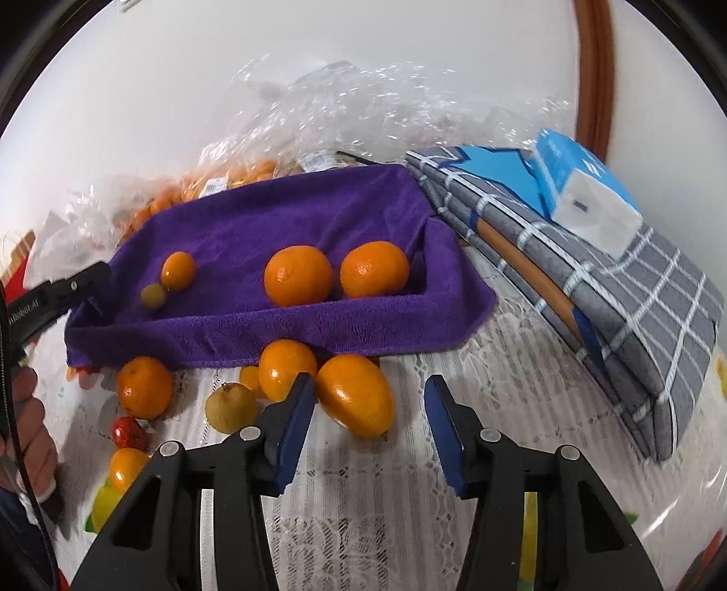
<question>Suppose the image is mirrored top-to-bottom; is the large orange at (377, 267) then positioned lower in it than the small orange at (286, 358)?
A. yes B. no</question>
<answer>A.</answer>
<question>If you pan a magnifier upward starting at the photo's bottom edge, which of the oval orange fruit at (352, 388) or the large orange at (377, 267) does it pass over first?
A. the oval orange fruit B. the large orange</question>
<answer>A.</answer>
